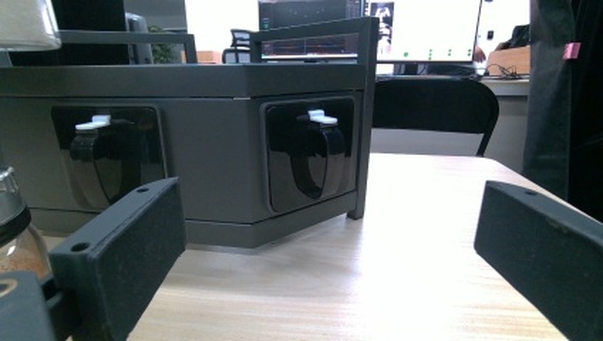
> I want the one farther from the camera, the spot at (x=77, y=137) or the spot at (x=70, y=191).
spot at (x=70, y=191)
> please estimate depth for the spot at (x=204, y=68)
Give it in meters.
0.173
> distance camera the spot at (x=404, y=245)
Give it in meters.
0.223
